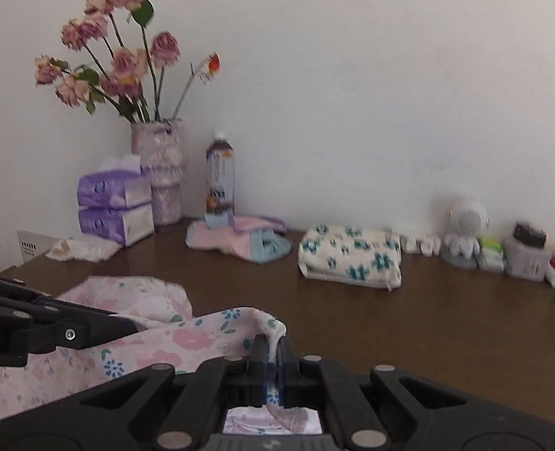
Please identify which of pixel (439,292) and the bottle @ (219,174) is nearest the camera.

pixel (439,292)

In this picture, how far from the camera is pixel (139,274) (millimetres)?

512

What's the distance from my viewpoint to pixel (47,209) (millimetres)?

1025

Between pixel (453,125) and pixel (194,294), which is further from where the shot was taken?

pixel (453,125)

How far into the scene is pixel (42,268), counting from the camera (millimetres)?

514

